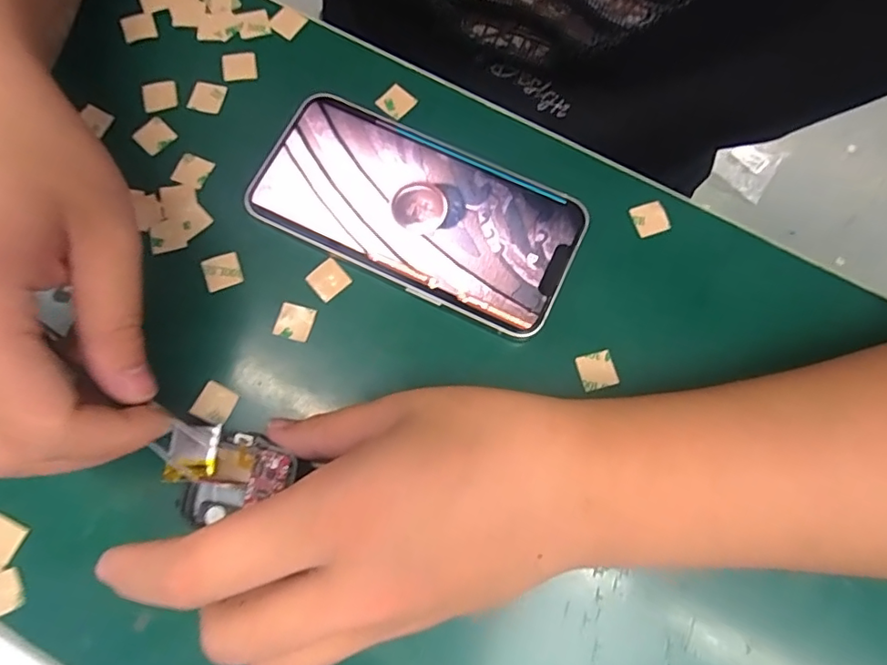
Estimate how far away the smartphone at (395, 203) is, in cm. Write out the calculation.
Opposite edges: (273, 151), (561, 278)
Real size parallel to the image plane ≈ 14.5 cm
Apparent size = √((561 - 273)² + (278 - 151)²) = 315 px
Focal length ≈ 540 px
Depth = focal length × real size / apparent size = 540 × 14.5 / 315 = 24.9 cm
